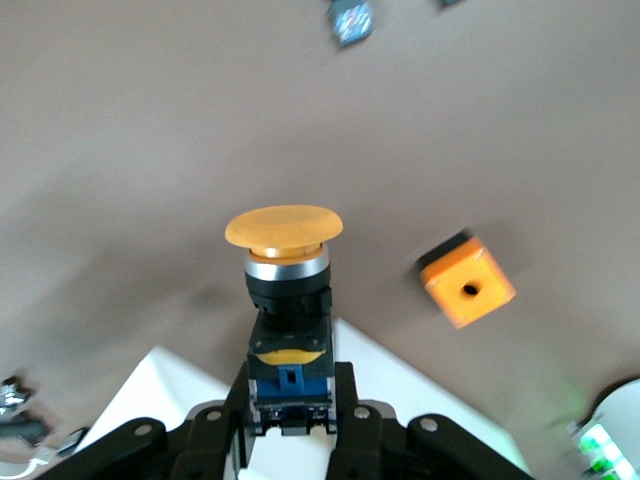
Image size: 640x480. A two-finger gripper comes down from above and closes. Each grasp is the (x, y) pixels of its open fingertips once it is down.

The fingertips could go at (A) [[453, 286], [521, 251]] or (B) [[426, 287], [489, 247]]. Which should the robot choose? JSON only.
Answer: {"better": "B", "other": "finger_hits_object"}

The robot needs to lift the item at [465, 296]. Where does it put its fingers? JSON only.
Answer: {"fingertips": [[431, 296], [496, 257]]}

